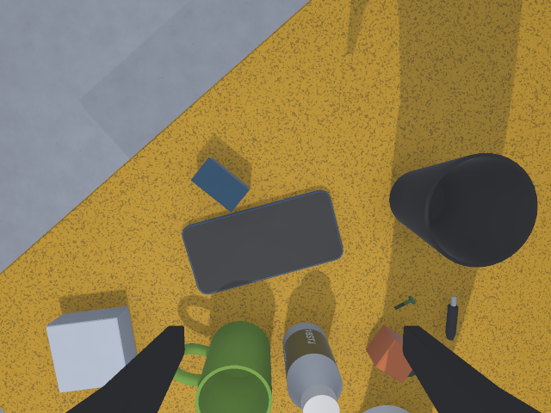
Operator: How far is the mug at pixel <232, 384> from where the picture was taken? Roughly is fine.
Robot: Approx. 35 cm
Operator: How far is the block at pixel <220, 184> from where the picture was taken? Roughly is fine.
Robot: Approx. 31 cm
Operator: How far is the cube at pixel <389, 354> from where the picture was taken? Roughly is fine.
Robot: Approx. 34 cm
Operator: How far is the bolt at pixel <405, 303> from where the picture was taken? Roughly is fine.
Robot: Approx. 36 cm
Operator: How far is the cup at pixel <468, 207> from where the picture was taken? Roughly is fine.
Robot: Approx. 32 cm
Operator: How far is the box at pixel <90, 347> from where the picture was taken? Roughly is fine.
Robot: Approx. 33 cm
